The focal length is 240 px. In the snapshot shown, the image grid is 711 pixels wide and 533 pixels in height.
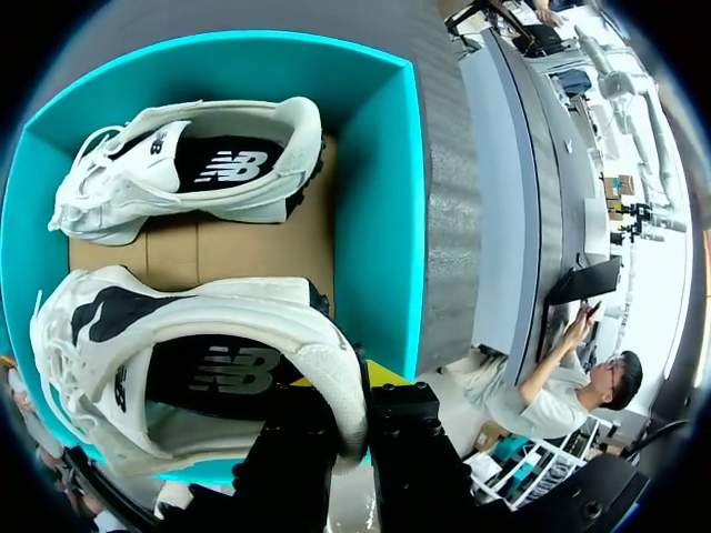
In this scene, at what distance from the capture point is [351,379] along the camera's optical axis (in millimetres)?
80

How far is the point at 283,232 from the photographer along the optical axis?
227 mm

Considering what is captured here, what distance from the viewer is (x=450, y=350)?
357mm

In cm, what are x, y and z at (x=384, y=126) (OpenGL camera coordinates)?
(2.3, 10.6, -14.5)

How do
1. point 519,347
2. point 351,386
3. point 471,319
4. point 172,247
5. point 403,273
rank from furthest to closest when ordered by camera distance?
point 519,347, point 471,319, point 172,247, point 403,273, point 351,386

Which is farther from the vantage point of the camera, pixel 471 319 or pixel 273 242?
pixel 471 319

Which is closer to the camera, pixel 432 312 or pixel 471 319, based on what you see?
pixel 432 312

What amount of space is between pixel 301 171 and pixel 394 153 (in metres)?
0.06

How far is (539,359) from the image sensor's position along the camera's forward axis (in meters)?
0.57

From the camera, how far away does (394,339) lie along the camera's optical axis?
14.9 centimetres

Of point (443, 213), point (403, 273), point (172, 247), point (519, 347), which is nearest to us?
point (403, 273)

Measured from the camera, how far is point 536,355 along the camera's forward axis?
22.31 inches

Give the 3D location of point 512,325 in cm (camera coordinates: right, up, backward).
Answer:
(47.4, -16.0, -57.0)

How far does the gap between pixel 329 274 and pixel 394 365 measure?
13.0 cm

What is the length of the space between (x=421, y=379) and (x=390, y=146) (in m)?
1.55

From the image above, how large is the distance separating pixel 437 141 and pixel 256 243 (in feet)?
0.94

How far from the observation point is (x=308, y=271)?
0.792 ft

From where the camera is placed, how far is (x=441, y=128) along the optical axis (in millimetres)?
296

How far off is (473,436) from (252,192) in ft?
9.85

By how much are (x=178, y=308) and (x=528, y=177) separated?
73.6cm

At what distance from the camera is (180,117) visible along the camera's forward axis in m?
0.10

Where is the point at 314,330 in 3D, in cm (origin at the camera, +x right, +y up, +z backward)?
(-1.4, -2.1, -8.4)

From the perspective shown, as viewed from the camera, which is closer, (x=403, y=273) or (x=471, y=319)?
(x=403, y=273)
